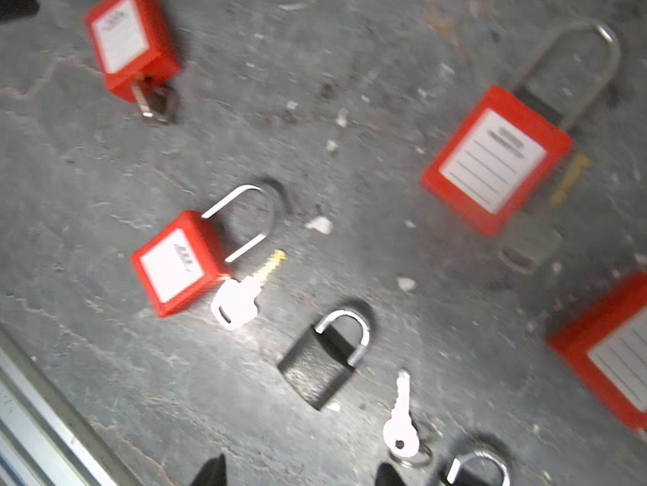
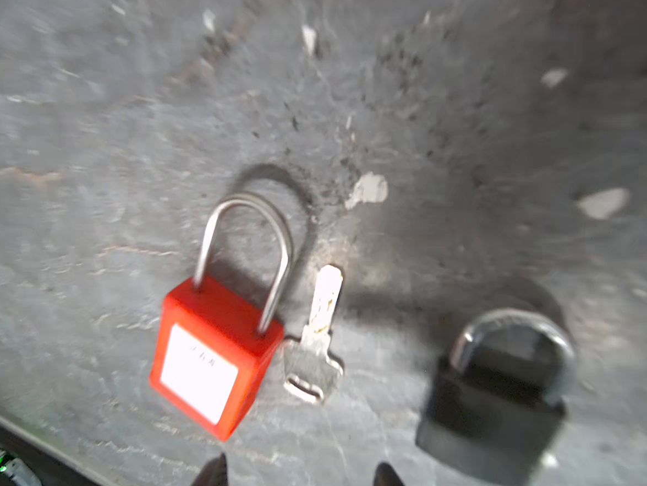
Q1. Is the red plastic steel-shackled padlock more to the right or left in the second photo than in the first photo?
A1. Left

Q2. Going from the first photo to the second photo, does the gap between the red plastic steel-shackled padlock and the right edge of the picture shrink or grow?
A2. Grow

